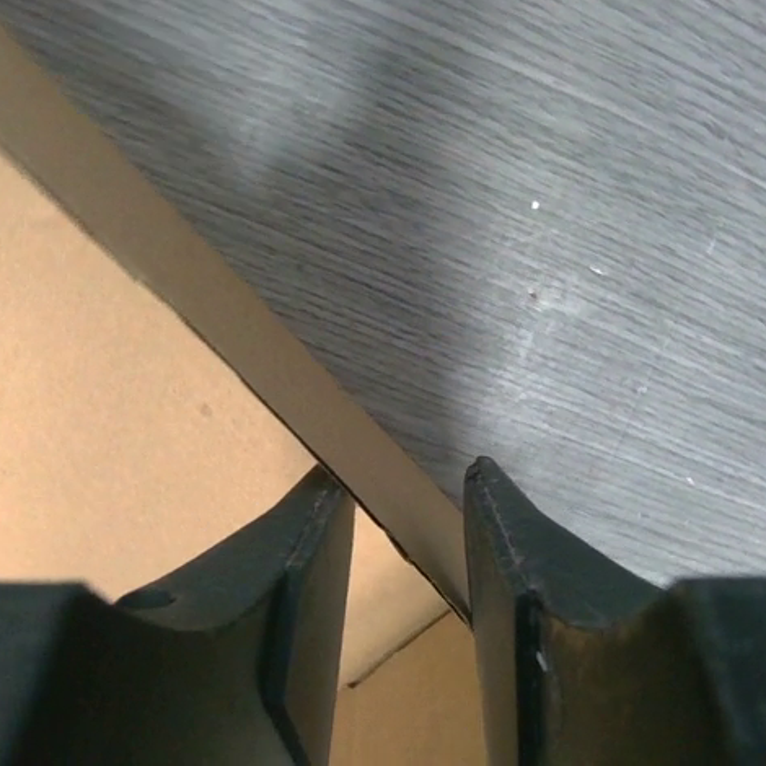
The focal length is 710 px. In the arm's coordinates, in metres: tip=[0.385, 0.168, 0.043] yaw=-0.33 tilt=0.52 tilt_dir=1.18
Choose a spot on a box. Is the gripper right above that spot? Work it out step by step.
Box: pixel (4, 431)
Going straight down, the gripper lands at: (403, 413)
Offset right in the picture: about -0.101 m
Offset up in the picture: about -0.003 m
Picture right, in the arm's axes = (cos(yaw), sin(yaw)) = (cos(-0.33), sin(-0.33)) = (0.946, -0.324)
Picture up, in the arm's axes = (-sin(yaw), cos(yaw)) = (0.324, 0.946)
Move = offset right * picture right + offset up * picture up = -0.101 * (0.946, -0.324) + (-0.003) * (0.324, 0.946) = (-0.097, 0.030) m
Goal = tip + move = (0.385, 0.168) + (-0.097, 0.030) = (0.288, 0.198) m
Length of the move = sqrt((-0.097)^2 + 0.030^2) = 0.102 m
Lined up (within 0.02 m)? 0.102 >= 0.02, so no
